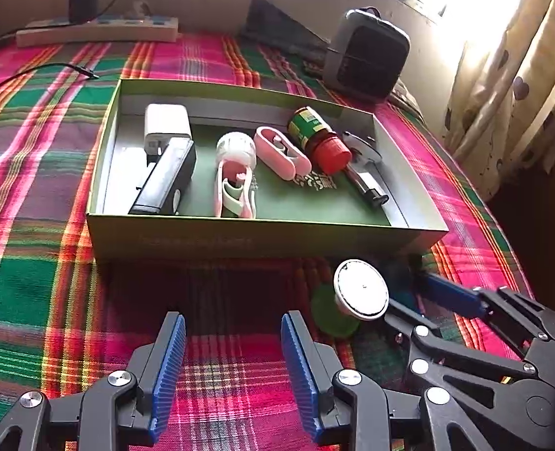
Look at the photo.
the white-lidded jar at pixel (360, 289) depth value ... 15 cm
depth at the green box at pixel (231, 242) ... 15 cm
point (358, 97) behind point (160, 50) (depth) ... 8 cm
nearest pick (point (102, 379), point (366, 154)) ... point (102, 379)
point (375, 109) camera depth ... 43 cm
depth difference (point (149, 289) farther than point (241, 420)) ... 2 cm
